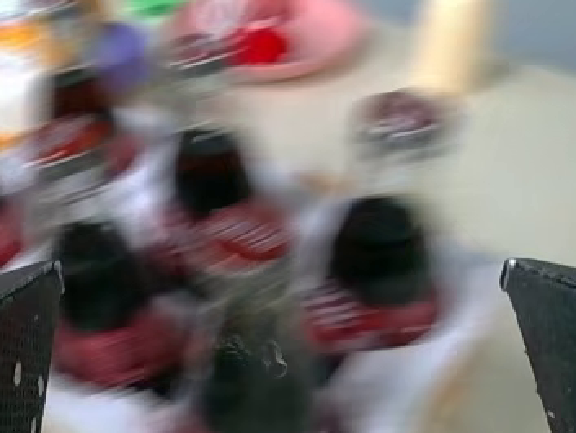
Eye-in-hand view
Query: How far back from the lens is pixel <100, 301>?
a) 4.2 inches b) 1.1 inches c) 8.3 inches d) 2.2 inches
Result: c
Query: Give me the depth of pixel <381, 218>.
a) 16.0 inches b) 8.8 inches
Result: b
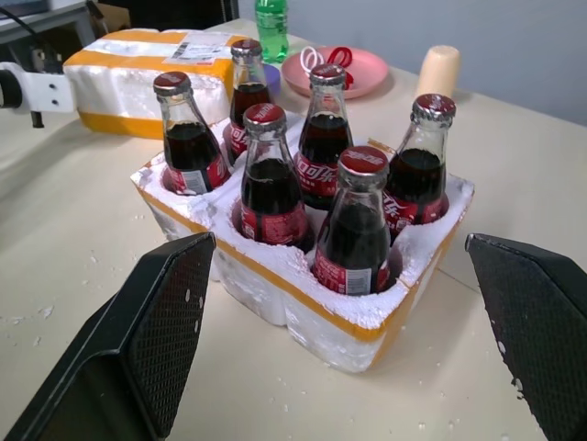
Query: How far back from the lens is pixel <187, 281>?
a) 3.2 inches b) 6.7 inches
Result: a
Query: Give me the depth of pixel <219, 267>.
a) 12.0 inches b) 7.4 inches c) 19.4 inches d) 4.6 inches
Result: a
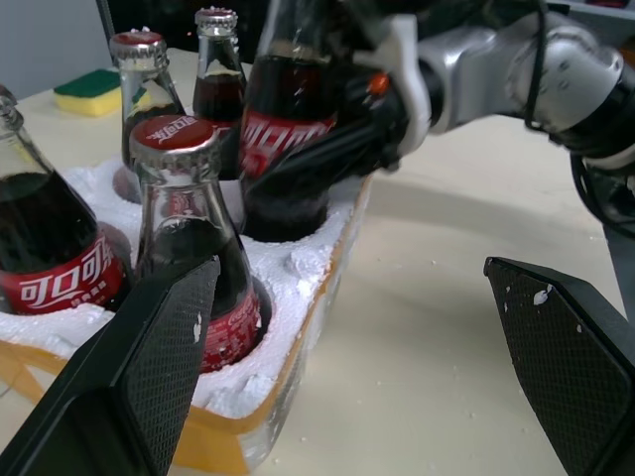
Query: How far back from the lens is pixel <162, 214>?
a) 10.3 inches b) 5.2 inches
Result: b
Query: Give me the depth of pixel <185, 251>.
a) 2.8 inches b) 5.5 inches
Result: b
